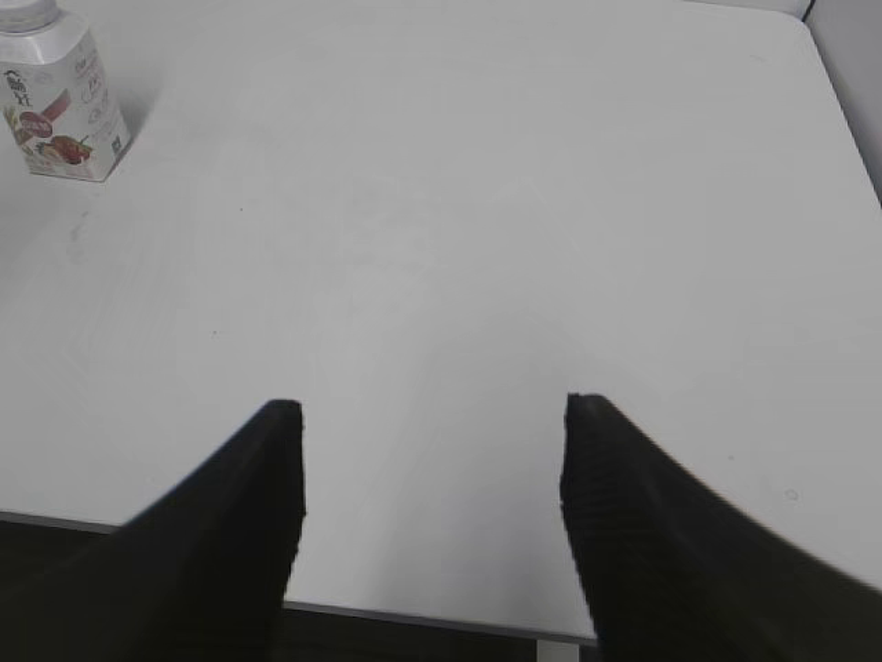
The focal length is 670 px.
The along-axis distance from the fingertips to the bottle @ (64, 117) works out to 12.0 in.
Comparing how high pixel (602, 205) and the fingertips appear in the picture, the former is higher.
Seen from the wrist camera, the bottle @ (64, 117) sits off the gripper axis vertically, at 0.4 in up.
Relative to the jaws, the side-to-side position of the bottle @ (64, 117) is 8.2 in to the left.
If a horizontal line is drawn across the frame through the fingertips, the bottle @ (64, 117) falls above it.
